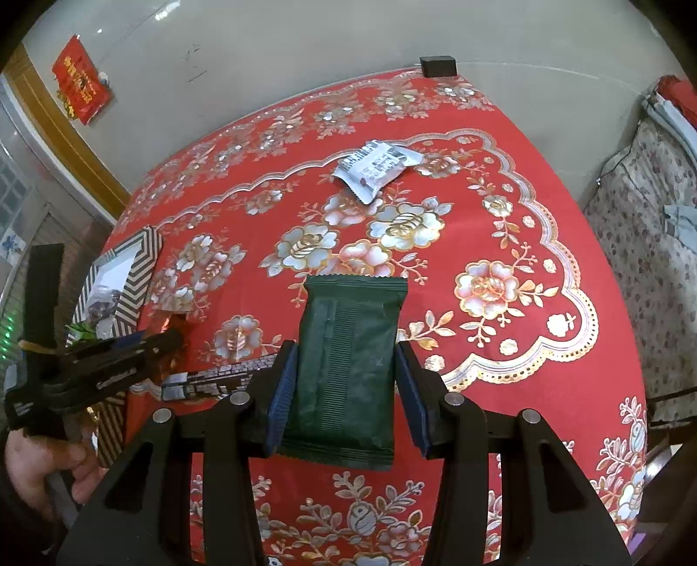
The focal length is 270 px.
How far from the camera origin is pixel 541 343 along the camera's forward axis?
0.140m

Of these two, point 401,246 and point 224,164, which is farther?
point 224,164

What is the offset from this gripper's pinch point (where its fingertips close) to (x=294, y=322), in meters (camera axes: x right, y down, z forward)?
(-0.040, -0.007, 0.075)

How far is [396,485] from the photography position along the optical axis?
0.127m

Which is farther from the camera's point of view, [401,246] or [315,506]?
[401,246]

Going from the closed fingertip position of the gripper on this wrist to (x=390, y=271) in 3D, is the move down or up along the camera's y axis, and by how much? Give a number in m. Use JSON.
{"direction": "up", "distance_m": 0.047}

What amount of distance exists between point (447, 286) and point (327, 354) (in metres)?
0.108

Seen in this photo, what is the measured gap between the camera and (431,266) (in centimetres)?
19.3

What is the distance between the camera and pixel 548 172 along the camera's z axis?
0.201m

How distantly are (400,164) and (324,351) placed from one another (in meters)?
0.197

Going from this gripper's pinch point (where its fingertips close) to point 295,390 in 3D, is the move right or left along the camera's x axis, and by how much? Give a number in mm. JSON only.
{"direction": "left", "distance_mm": 23}

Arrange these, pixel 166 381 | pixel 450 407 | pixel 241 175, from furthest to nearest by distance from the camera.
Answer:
pixel 241 175 > pixel 166 381 > pixel 450 407

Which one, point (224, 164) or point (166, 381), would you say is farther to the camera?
point (224, 164)

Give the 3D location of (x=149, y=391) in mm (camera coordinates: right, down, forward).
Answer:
(-207, 113, 210)

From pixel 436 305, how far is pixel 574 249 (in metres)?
0.134

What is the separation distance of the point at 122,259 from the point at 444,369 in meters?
0.499

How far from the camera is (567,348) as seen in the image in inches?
5.16

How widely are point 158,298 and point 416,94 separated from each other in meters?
0.479

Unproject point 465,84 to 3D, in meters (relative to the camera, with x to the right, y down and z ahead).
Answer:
(0.207, -0.346, 0.333)

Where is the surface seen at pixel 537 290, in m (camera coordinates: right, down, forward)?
(0.139, 0.004, 0.157)

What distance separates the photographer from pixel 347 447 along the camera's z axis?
3.89 inches

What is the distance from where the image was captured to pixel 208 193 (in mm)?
355

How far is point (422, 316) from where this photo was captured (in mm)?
178

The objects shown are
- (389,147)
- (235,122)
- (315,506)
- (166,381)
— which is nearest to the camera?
(315,506)

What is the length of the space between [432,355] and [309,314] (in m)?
0.087

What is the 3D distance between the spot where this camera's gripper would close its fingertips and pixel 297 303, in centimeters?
9.4

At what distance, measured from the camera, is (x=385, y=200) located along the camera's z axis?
0.239 metres
